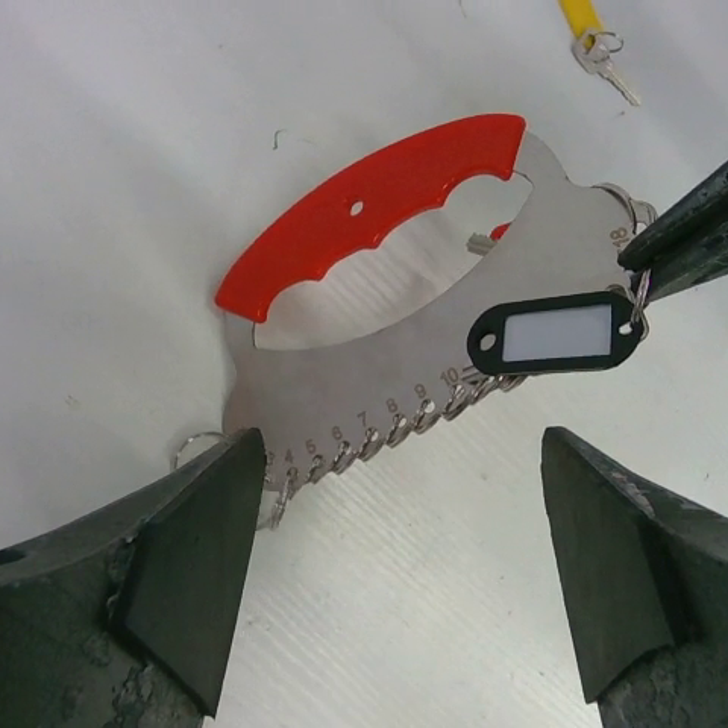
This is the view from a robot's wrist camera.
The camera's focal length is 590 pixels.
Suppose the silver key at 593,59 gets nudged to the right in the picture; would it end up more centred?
no

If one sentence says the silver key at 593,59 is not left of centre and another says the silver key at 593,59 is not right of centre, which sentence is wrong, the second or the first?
the second

